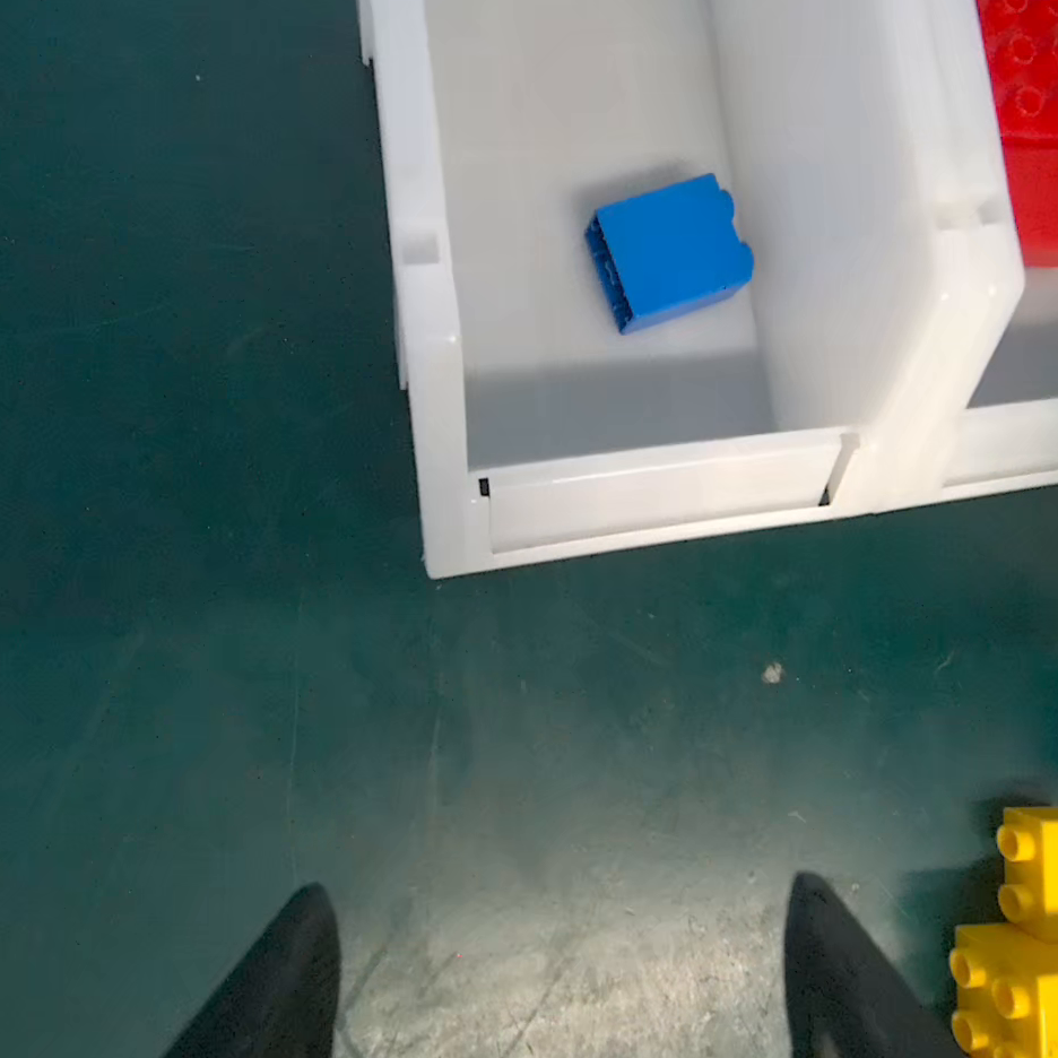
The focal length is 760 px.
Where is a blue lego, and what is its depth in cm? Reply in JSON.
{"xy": [673, 259], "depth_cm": 21.6}
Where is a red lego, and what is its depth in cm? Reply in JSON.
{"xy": [1049, 174], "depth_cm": 24.2}
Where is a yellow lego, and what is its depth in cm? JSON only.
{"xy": [1057, 1008], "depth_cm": 19.8}
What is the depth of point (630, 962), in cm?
20.8
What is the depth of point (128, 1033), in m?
0.18
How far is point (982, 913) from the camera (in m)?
0.23
